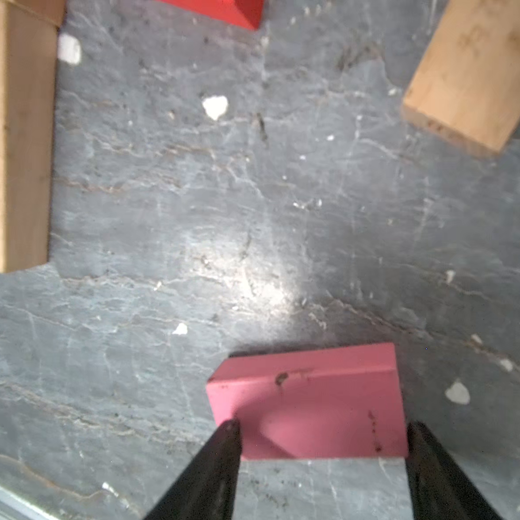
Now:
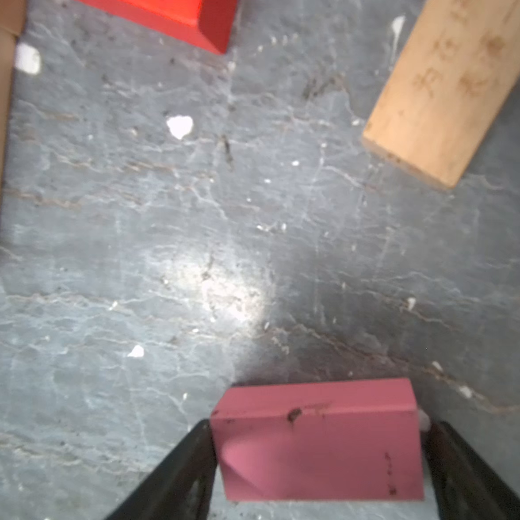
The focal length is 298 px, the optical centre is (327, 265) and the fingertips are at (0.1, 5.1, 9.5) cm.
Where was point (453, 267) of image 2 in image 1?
[494, 238]
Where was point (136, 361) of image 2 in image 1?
[180, 338]
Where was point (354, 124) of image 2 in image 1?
[391, 94]
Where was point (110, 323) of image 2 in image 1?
[155, 302]
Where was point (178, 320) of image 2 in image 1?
[219, 298]
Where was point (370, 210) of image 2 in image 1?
[407, 182]
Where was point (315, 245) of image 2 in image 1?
[351, 220]
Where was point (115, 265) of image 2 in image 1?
[157, 247]
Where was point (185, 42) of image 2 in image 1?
[218, 20]
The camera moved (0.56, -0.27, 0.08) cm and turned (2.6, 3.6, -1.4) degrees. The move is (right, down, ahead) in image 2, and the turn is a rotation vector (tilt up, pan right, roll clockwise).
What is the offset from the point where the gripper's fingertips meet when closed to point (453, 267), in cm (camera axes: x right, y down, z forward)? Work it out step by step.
Match in image 1: (494, 238)
Lens distortion: small
Without the rotation = (494, 238) rotated by (-2.6, -3.6, 1.4) degrees = (470, 256)
Parallax in x = 470 − 453 = 17 px
Pixels from centre = 470 − 327 = 143 px
Depth = (focal length × move right − pixels from centre × move ahead) / parallax = (298 × 0.56 − 143 × 0.08) / 17 = (166.88 − 11.44) / 17 = 155.44 / 17 = 9.1 cm
Right of the camera = (x − centre x) × depth / focal length = (453 − 327) × 9.1 / 298 = 3.8 cm
Down from the camera = (y − centre y) × depth / focal length = (267 − 265) × 9.1 / 298 = 0.1 cm
From the fingertips = (right, down, depth) − fingertips = (3.8, 0.1, 9.1) − (0.1, 5.1, 9.5) = (3.7, -5.0, -0.4) cm
Between the fingers? no
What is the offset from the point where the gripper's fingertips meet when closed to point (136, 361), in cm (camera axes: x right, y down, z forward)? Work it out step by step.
Match in image 1: (180, 338)
Lens distortion: small
Without the rotation = (180, 338) rotated by (-2.6, -3.6, 1.4) degrees = (152, 351)
Parallax in x = 152 − 136 = 16 px
Pixels from centre = 152 − 327 = -175 px
Depth = (focal length × move right − pixels from centre × move ahead) / parallax = (298 × 0.56 − (-175) × 0.08) / 16 = (166.88 − (-14)) / 16 = 180.88 / 16 = 11.3 cm
Right of the camera ≈ -7.3 cm
Down from the camera ≈ 3.4 cm
From the fingertips = (right, down, depth) − fingertips = (-7.3, 3.4, 11.3) − (0.1, 5.1, 9.5) = (-7.4, -1.7, 1.8) cm
Between the fingers? no
